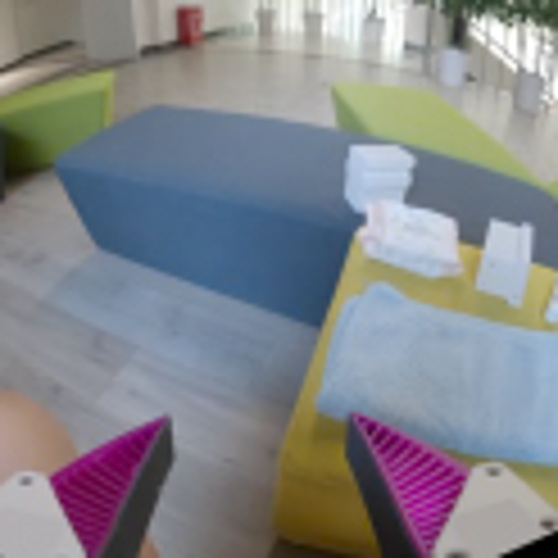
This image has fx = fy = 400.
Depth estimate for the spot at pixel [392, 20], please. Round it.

492 centimetres.

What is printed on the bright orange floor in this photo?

The floor isn't bright orange; it is a pale grey, wood-look floor.

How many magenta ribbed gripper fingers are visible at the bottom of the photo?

Two

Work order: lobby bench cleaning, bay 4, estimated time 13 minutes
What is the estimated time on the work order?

13 minutes

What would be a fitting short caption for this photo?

Robot gripper facing colourful lobby seating

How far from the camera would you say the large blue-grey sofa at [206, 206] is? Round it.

83 centimetres.

